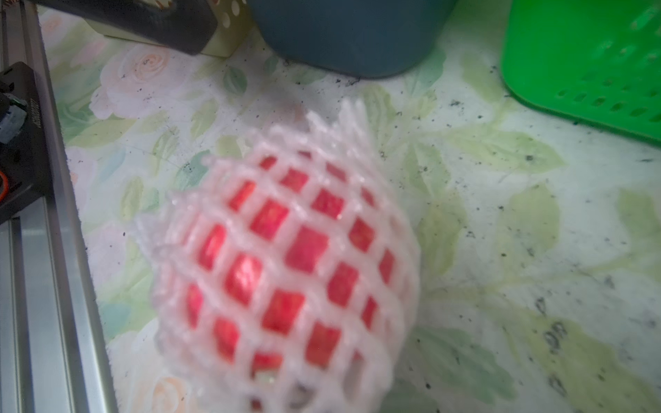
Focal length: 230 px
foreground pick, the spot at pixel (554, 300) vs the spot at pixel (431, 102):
the spot at pixel (554, 300)
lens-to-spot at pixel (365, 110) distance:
0.158 m
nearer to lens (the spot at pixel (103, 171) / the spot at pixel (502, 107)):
the spot at pixel (502, 107)
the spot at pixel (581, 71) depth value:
0.108 m
